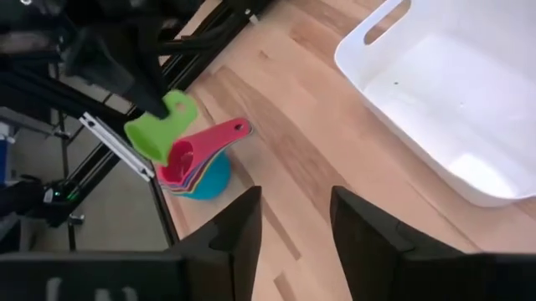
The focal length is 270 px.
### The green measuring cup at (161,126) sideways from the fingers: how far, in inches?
left: 4.4 inches

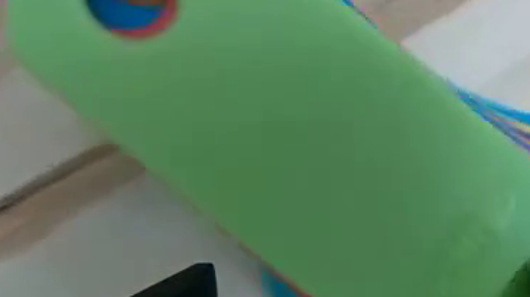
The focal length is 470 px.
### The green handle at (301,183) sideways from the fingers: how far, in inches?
left: 0.6 inches

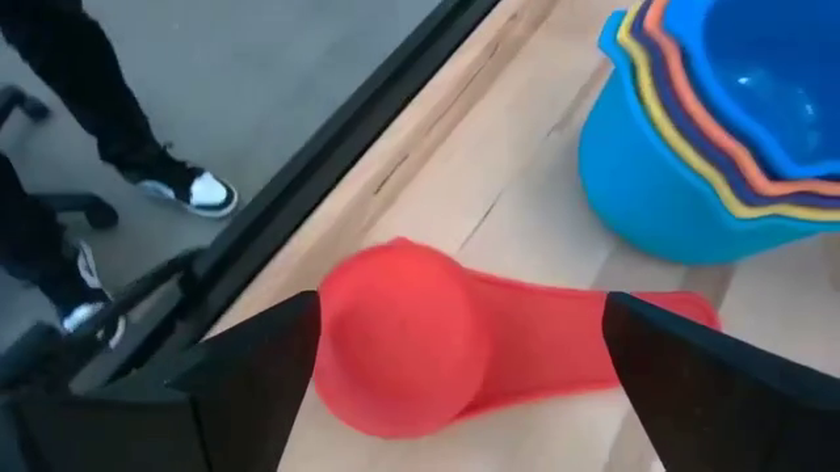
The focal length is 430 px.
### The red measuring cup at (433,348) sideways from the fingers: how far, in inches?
left: 0.3 inches

